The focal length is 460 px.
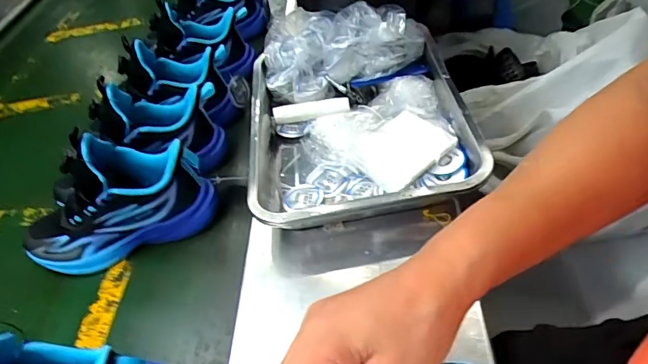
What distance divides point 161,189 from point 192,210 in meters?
0.050

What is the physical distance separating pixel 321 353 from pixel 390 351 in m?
0.032

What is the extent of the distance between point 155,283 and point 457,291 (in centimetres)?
42.9

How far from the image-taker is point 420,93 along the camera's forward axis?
60.0 cm

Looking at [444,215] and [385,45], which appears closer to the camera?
[444,215]

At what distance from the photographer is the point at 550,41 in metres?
1.279

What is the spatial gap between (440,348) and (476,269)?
0.042 meters

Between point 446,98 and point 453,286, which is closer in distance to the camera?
point 453,286

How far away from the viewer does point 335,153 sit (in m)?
0.582

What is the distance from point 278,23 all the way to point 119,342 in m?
0.467

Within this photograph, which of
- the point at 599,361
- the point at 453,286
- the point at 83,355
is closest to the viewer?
the point at 453,286

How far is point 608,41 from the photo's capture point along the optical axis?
2.887 ft

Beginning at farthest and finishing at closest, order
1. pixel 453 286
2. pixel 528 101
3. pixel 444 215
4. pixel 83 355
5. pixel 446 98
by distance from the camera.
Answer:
pixel 528 101
pixel 446 98
pixel 444 215
pixel 83 355
pixel 453 286

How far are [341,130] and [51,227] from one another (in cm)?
38.3

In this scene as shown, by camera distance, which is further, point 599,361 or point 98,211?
point 98,211

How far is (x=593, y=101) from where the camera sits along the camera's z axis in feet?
0.947

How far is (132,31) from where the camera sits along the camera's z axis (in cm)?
116.1

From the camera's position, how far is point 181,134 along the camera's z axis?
2.016 ft

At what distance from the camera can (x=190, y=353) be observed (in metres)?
0.468

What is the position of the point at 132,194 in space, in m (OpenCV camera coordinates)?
(-0.218, 0.014, 0.522)

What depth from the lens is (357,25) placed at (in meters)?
0.626

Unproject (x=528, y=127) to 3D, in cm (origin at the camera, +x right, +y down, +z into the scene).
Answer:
(40.3, -10.7, 90.4)

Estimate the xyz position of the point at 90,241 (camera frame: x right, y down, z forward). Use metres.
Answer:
(-0.282, 0.071, 0.552)
